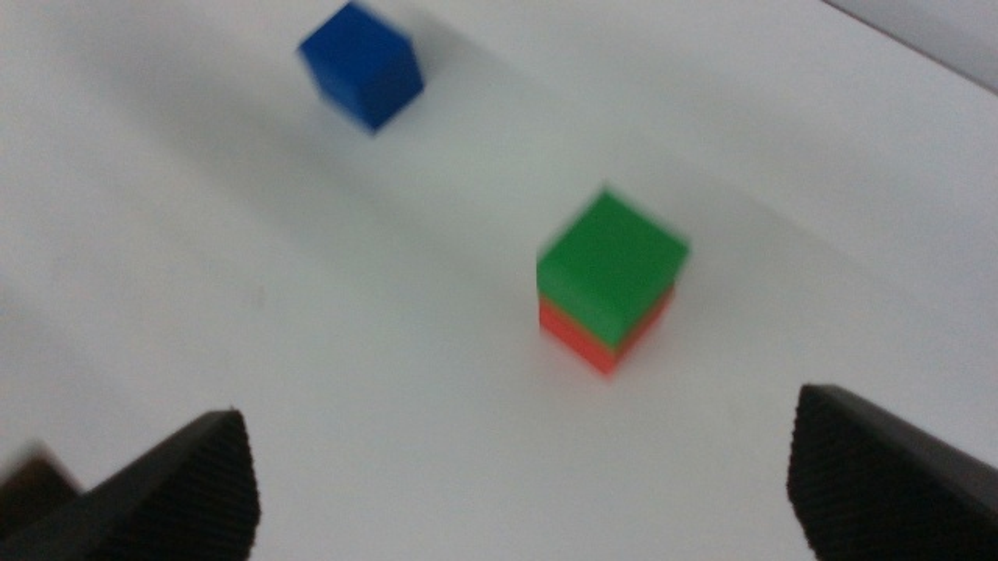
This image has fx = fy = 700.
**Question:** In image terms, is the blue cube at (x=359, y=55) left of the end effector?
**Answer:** yes

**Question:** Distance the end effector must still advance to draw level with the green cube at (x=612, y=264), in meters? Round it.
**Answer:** 0.19 m

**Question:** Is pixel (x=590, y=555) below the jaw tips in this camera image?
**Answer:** yes

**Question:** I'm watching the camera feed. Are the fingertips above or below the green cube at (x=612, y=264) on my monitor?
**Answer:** below

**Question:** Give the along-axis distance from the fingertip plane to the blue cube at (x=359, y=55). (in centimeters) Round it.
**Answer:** 35 cm

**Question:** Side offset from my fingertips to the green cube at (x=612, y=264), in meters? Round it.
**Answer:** 0.04 m right

